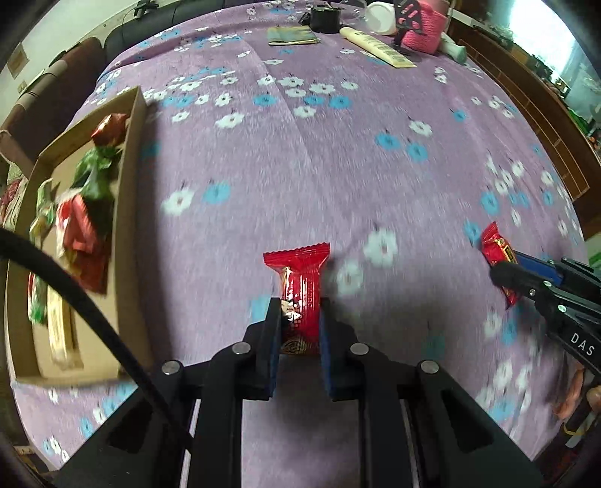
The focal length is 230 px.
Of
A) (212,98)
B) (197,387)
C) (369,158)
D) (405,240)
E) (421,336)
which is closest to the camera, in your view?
(197,387)

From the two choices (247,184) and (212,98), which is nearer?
(247,184)

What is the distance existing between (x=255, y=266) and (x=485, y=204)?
0.660 feet

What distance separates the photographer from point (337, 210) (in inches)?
5.92

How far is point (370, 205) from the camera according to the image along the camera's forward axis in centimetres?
15.2

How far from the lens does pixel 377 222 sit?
5.81 inches

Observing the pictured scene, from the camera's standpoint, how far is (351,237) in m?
0.144

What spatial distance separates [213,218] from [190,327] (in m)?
0.073

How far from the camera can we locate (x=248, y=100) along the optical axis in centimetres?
19.4

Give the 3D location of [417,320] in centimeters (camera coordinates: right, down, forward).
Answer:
(7.3, 4.5, 12.4)

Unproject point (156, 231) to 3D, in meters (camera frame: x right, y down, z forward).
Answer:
(-0.103, -0.012, 0.145)

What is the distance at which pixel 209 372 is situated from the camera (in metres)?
0.063

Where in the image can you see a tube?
(379, 47)

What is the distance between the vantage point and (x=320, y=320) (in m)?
0.101

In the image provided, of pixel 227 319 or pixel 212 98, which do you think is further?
pixel 212 98

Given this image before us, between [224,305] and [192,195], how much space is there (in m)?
0.085

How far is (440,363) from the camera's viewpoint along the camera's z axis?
0.113 meters

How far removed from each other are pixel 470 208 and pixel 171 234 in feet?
0.772
